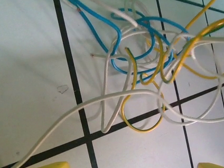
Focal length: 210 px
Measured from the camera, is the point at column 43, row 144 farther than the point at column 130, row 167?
no

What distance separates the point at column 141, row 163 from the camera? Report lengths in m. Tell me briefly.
0.142 m.

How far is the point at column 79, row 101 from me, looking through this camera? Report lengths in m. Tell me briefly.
Estimated at 0.119 m.

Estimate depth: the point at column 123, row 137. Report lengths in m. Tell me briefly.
0.135 m.

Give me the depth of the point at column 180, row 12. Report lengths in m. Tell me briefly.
Estimated at 0.211 m.

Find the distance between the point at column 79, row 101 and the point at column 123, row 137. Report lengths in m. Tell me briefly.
Best guess: 0.039 m.

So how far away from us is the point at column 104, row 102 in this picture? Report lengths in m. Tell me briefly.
Close to 0.128 m.

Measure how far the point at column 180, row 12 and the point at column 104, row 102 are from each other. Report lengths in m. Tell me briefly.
Looks like 0.140 m.

